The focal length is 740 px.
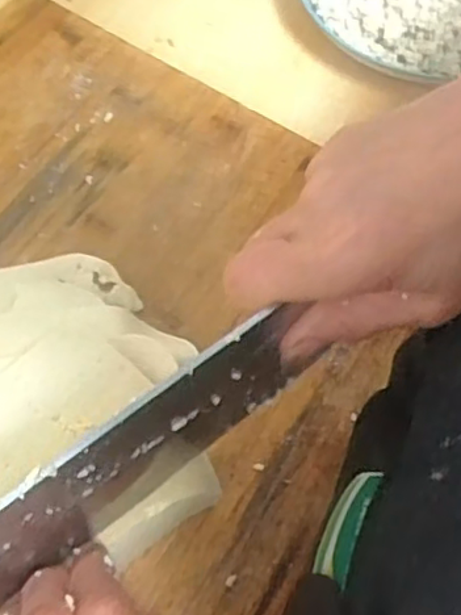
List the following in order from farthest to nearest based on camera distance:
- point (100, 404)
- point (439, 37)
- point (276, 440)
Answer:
point (439, 37), point (276, 440), point (100, 404)

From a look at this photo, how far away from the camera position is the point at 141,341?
1.212ft

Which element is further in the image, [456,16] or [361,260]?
[456,16]

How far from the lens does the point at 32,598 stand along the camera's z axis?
0.27 meters

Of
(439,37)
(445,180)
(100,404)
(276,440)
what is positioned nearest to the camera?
(445,180)

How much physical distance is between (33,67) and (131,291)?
7.12 inches

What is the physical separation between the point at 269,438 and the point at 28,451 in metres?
0.12

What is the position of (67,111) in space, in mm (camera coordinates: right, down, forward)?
(-105, -127, 466)

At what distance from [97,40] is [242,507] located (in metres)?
0.32

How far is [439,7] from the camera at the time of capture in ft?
1.58

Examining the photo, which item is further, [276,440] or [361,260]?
[276,440]

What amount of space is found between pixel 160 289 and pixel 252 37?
232 millimetres

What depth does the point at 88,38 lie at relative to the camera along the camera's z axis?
49.2 centimetres

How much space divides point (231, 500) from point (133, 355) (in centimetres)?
8.7

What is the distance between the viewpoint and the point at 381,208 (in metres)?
0.23

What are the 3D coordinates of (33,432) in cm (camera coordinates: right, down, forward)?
(-8.9, 5.6, 34.5)

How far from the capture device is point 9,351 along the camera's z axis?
1.175ft

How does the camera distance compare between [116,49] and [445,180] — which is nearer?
[445,180]

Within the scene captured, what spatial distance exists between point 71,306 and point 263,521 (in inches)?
5.65

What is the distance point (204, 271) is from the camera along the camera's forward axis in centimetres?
42.7

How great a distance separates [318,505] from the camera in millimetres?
379

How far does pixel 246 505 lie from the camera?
378mm

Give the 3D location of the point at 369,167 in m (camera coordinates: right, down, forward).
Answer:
(0.045, -0.046, 0.236)
